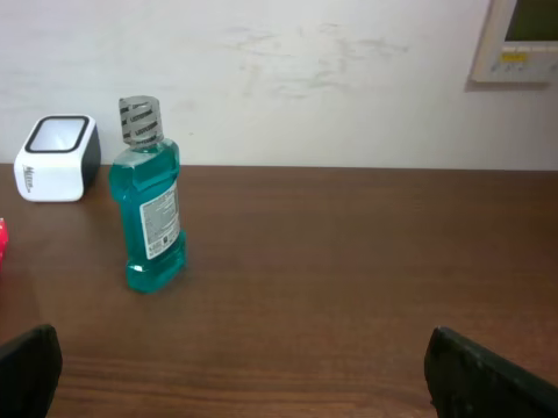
Is the point at (329, 324) nearer the camera than the point at (181, 48), or is it the reverse? Answer: point at (329, 324)
Estimate, in the real 3D scene, the distance from the point at (329, 324) to the point at (95, 341). Report lengths in centimeters. Answer: 19.7
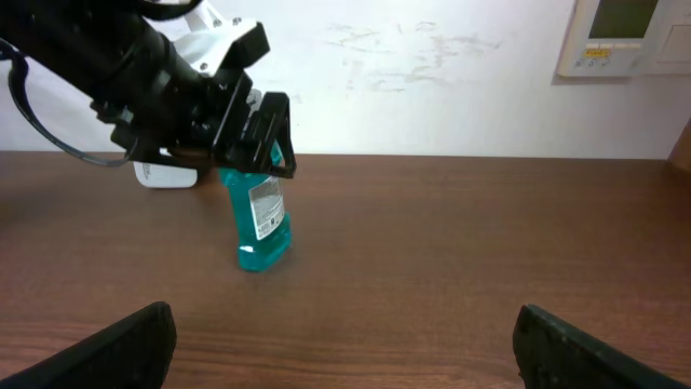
Is the point at (170, 176) nearer the camera than the point at (95, 124), or is it the reverse? Answer: point at (170, 176)
Estimate, in the real 3D scene, the distance from the point at (272, 327) to the point at (560, 367). Report lengths in centimeters. Answer: 26.1
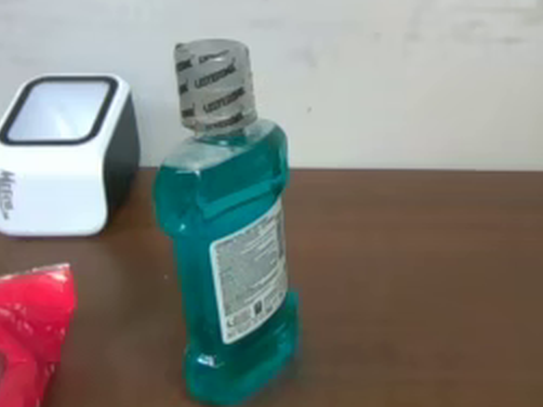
Is the point at (319, 297) nearer the camera than the point at (230, 254), or is it the reverse? Answer: point at (230, 254)
Estimate, in the real 3D scene, the distance from the point at (442, 269) to the point at (40, 221). Report lengths in centimeters. Answer: 29.5
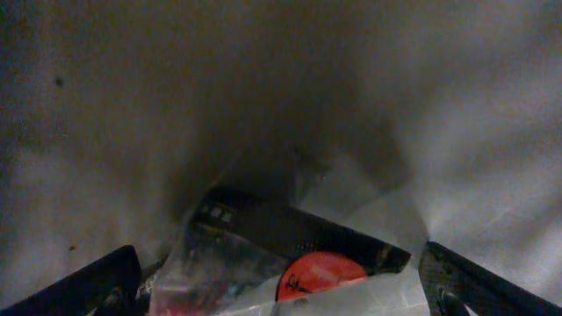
Is the point at (527, 288) nearer the camera than the point at (425, 20), or is it the reverse? Answer: point at (425, 20)
Estimate, in the real 3D scene, the distance from the point at (392, 61) to the point at (115, 54). Report lengths in centimeters. Answer: 8.1
